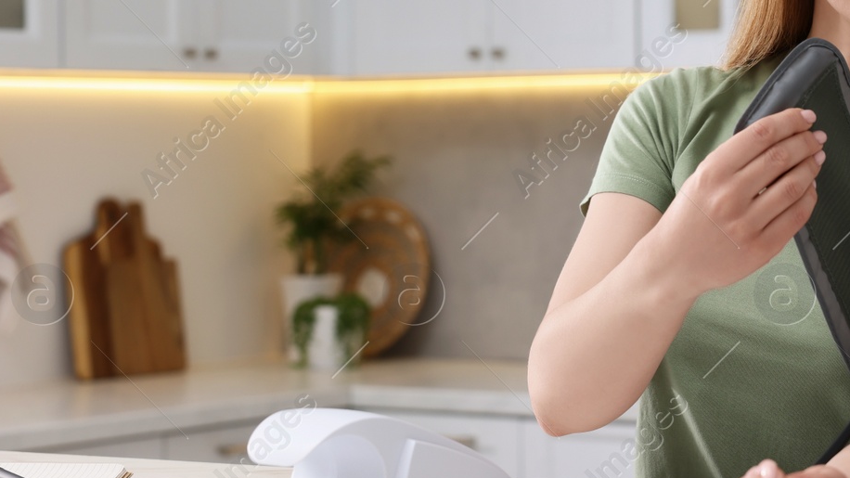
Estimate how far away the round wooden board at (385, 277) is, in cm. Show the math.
Endpoints: (374, 196), (374, 357)
Physical span ≈ 34.7 cm
Apparent span = 357 - 196 = 161 px
Focal length ≈ 1630 px
Distance = focal length * physical span / apparent span = 1630 * 34.7 / 161 = 351.3 cm
